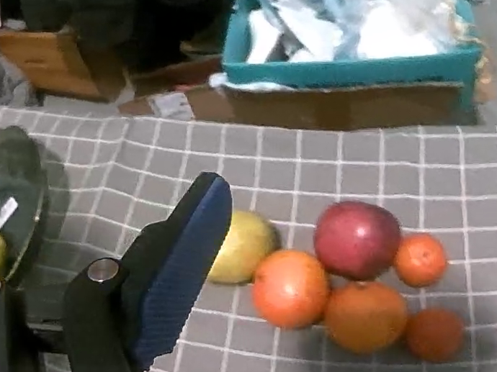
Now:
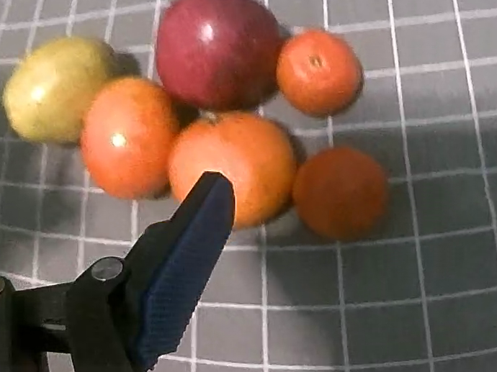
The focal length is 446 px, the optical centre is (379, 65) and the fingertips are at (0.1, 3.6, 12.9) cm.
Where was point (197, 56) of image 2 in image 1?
[357, 247]
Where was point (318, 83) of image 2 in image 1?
[425, 268]
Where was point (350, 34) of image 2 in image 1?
[439, 235]
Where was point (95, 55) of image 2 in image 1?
[266, 229]
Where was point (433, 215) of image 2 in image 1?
[487, 349]
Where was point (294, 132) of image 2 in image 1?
[403, 296]
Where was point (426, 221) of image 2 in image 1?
[483, 353]
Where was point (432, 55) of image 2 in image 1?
[490, 252]
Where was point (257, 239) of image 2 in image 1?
[369, 360]
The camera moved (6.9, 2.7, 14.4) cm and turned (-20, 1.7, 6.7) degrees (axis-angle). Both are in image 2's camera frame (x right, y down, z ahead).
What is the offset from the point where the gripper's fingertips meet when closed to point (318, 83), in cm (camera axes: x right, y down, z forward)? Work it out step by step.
In image 1: (425, 268)
Lens distortion: too large to triangulate
Depth ~ 22.2 cm
Right of the camera = (x - centre x) * depth / focal length = (318 - 379) * 22.2 / 446 = -3.0 cm
Down from the camera = (y - centre y) * depth / focal length = (83 - 65) * 22.2 / 446 = 0.9 cm
Offset = (right, down, depth) - fingertips = (-3.0, 0.9, 22.2) - (0.1, 3.6, 12.9) = (-3.1, -2.7, 9.3) cm
Would closing now pinch that exact spot? no
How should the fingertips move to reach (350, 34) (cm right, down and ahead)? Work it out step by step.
In image 1: (439, 235)
Lens distortion: too large to triangulate
Depth ~ 27.1 cm
Right of the camera = (x - centre x) * depth / focal length = (350 - 379) * 27.1 / 446 = -1.8 cm
Down from the camera = (y - centre y) * depth / focal length = (34 - 65) * 27.1 / 446 = -1.9 cm
Offset = (right, down, depth) - fingertips = (-1.8, -1.9, 27.1) - (0.1, 3.6, 12.9) = (-1.9, -5.5, 14.2) cm
Would closing now pinch that exact spot? no
